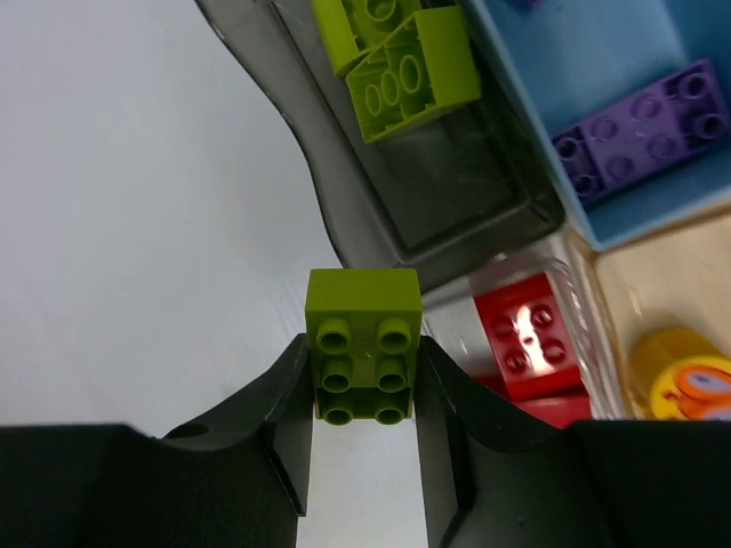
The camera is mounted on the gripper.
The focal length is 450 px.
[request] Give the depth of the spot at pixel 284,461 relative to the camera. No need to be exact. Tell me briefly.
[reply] About 0.08 m from the camera.
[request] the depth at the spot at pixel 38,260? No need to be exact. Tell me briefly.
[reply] 0.29 m.
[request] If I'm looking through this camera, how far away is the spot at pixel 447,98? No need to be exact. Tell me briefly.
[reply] I'd say 0.15 m.
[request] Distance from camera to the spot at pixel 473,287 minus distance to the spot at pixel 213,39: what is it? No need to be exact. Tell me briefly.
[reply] Approximately -0.06 m.
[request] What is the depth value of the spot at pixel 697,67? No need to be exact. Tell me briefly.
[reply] Roughly 0.17 m.
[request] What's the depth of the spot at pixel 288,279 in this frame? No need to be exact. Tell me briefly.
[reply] Close to 0.25 m.
